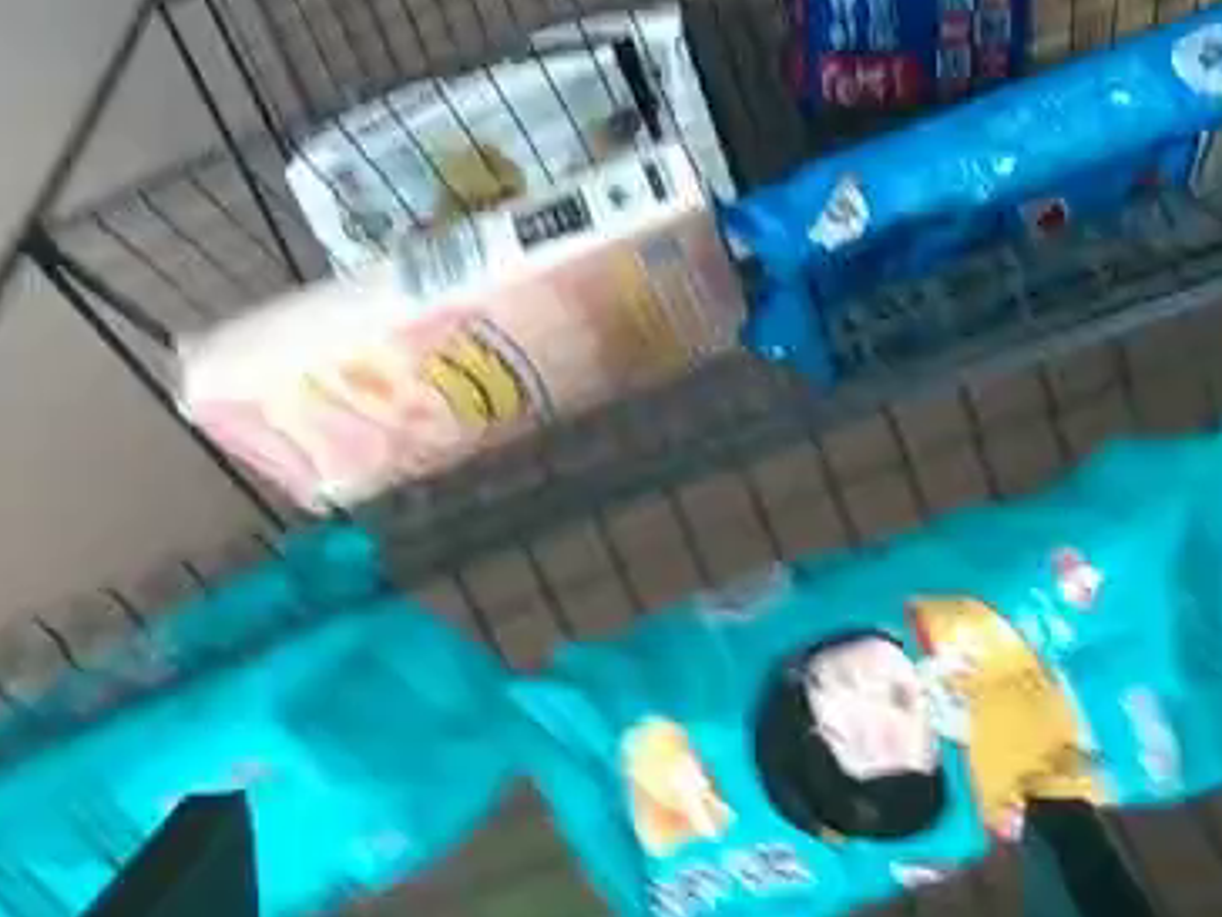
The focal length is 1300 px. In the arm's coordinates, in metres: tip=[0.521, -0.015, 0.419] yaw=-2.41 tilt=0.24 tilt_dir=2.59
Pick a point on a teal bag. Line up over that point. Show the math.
Teal bag: at (807, 740)
Going straight down, the gripper lands at: (632, 281)
Gap right in the picture ≈ 0.023 m
Gap up in the picture ≈ -0.015 m
Picture right, in the arm's axes = (cos(yaw), sin(yaw)) = (cos(-2.41), sin(-2.41)) = (-0.744, -0.668)
Picture up, in the arm's axes = (-sin(yaw), cos(yaw)) = (0.668, -0.744)
Move = gap right × picture right + gap up × picture up = 0.023 × (-0.744, -0.668) + (-0.015) × (0.668, -0.744) = (-0.027, -0.004) m
New position = tip + move = (0.521, -0.015) + (-0.027, -0.004) = (0.494, -0.019) m
Distance to move = √((-0.027)² + (-0.004)²) = 0.027 m
Already lined up (within 0.02 m)? 0.027 ≥ 0.02, so no
